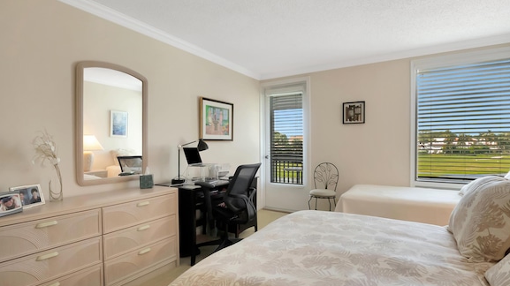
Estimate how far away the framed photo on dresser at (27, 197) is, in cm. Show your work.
Edge pixels: (11, 191), (39, 184)
Actual span ~ 20.7 cm
Span in pixels = sqrt((39 - 11)**2 + (191 - 184)**2) = 29 px
Focal length ~ 260 px
Depth = focal length * actual span / span in pixels = 260 * 20.7 / 29 = 185.6 cm
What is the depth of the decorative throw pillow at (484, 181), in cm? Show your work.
Edge pixels: (458, 192), (503, 176)
Actual span ~ 30.5 cm
Span in pixels = sqrt((503 - 458)**2 + (192 - 176)**2) = 48 px
Depth = focal length * actual span / span in pixels = 260 * 30.5 / 48 = 165.2 cm
